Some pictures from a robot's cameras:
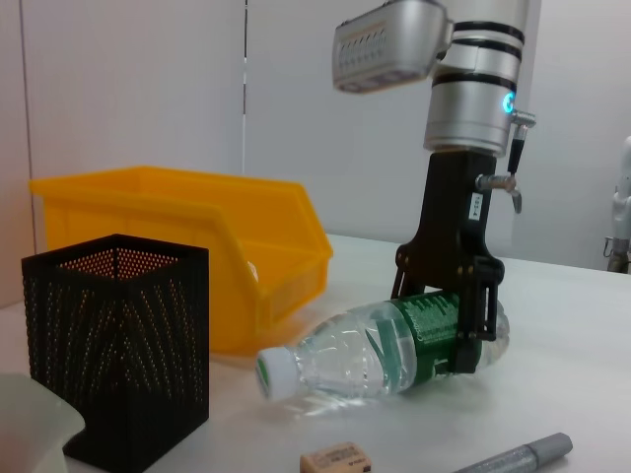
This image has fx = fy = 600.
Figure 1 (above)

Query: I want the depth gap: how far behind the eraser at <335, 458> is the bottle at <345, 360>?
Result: 52 mm
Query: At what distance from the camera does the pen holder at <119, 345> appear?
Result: 303 mm
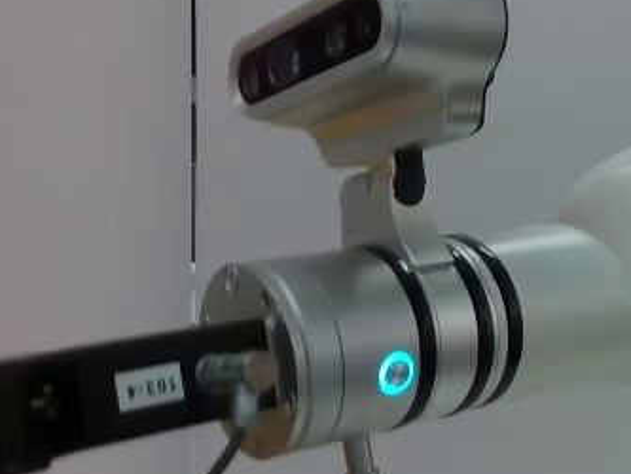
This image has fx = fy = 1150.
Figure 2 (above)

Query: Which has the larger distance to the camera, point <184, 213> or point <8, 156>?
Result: point <184, 213>
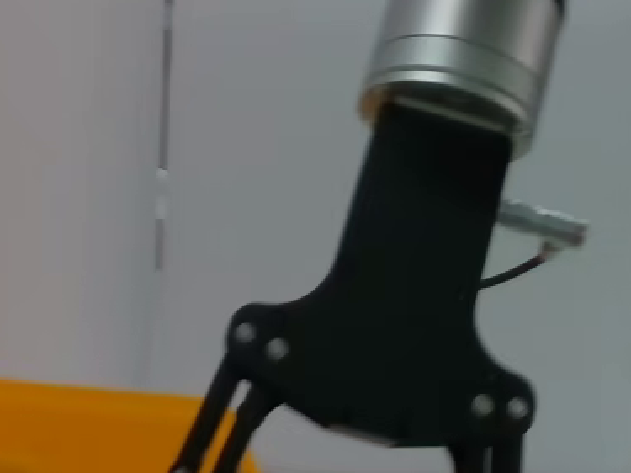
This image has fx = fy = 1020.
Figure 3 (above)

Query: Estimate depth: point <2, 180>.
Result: 699 mm
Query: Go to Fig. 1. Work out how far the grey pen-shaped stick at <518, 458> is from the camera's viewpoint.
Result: 332 mm
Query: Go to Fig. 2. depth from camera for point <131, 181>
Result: 811 mm
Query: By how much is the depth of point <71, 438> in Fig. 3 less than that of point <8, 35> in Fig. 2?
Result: 180 mm
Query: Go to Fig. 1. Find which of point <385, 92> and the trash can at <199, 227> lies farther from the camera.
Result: point <385, 92>
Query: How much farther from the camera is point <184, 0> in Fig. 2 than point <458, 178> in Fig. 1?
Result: 471 mm
